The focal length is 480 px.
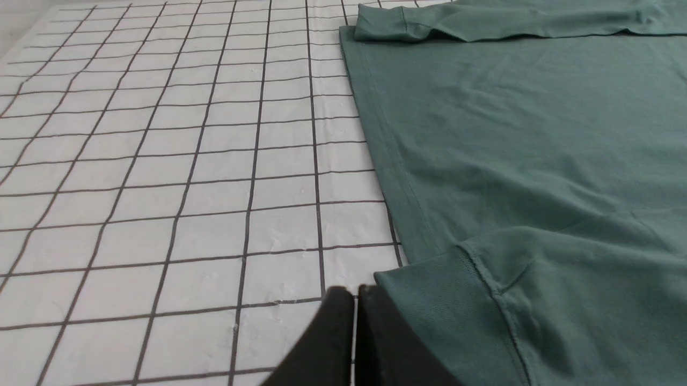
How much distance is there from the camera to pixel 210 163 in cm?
37.9

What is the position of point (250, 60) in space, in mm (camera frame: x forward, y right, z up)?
(517, -101, 148)

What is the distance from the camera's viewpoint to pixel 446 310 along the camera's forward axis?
0.264 meters

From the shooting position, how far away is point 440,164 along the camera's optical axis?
367 mm

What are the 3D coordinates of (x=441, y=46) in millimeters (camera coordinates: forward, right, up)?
(524, 103, 164)

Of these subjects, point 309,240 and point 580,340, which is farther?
point 309,240

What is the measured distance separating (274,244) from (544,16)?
42.0 cm

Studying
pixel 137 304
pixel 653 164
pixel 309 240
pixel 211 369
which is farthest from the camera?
pixel 653 164

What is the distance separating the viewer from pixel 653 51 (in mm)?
500

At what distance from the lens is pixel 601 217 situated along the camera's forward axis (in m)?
0.315

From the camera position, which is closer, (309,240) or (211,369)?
(211,369)

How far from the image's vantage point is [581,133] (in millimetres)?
392

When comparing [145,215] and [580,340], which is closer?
[580,340]

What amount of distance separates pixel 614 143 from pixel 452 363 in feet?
0.793

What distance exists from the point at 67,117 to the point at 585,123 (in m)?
0.447

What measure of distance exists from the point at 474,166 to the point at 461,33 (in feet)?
0.783

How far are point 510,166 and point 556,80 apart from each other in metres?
0.149

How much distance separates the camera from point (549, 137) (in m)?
0.389

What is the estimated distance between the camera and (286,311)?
0.891 ft

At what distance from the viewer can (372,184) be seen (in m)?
0.355

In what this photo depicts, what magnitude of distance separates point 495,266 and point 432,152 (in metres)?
0.125

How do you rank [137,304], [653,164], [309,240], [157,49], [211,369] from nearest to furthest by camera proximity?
[211,369] < [137,304] < [309,240] < [653,164] < [157,49]

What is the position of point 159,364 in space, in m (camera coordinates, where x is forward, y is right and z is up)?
(0.249, -0.095, -0.085)
